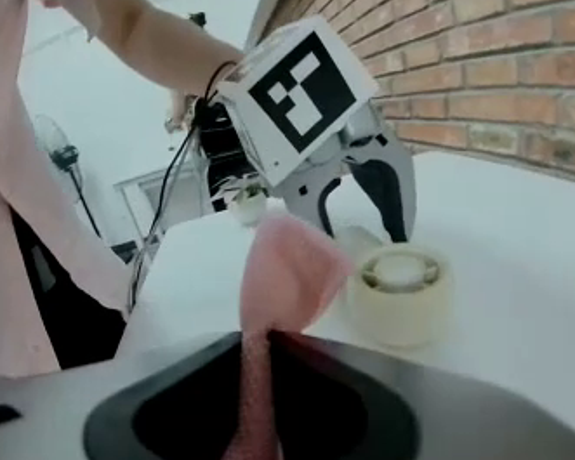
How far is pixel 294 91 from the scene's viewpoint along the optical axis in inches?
5.20

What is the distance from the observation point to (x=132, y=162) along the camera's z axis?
1898mm

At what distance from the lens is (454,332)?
0.553 feet

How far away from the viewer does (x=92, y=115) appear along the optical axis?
1682 millimetres

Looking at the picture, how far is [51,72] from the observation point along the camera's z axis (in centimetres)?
143.9

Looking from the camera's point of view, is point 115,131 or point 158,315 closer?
point 158,315

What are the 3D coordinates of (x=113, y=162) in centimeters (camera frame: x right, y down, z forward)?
(-145.2, -54.7, 186.5)

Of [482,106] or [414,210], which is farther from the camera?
[482,106]

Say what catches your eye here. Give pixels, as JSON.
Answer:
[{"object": "pink cloth", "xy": [292, 268]}]

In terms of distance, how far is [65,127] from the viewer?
165.4cm

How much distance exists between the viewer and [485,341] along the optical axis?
15.4cm

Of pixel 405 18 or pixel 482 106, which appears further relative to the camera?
pixel 405 18

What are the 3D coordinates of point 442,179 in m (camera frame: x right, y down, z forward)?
(0.258, -0.078, 0.404)

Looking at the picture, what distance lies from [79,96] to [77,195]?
0.870 meters

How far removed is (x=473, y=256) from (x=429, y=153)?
0.391 meters

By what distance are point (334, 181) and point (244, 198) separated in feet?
0.660

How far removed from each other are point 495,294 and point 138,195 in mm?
2037

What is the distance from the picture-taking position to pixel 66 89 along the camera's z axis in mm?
1538
